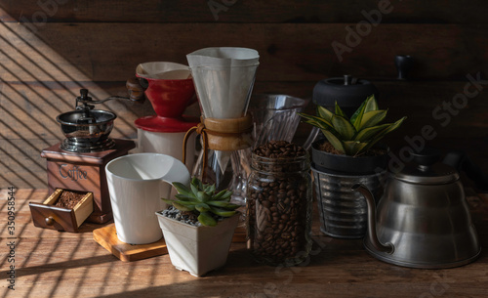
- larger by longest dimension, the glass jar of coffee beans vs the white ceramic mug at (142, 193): the glass jar of coffee beans
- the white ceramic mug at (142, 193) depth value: 104 cm
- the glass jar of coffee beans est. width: 8 cm
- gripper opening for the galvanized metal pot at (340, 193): 10 cm
